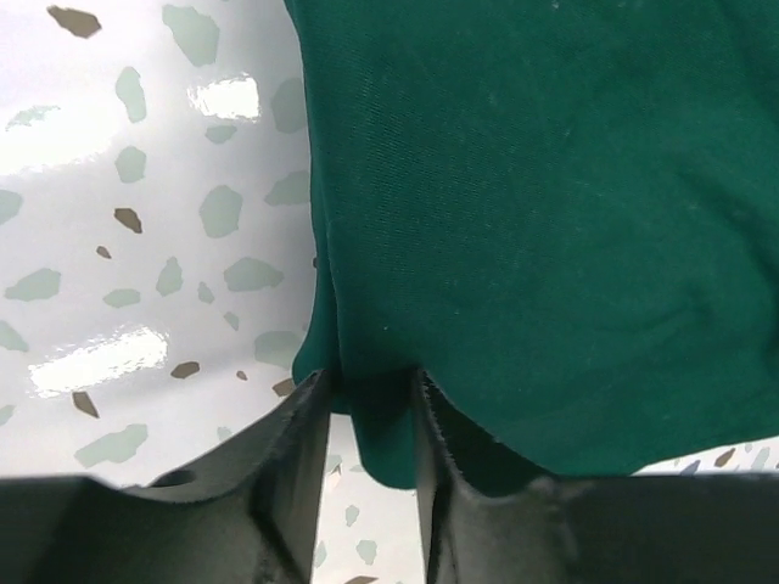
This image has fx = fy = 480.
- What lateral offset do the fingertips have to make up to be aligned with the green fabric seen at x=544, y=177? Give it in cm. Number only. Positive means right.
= 5.6
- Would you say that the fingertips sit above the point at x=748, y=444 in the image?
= Yes
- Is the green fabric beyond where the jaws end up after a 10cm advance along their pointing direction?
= No
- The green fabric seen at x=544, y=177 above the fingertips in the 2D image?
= Yes
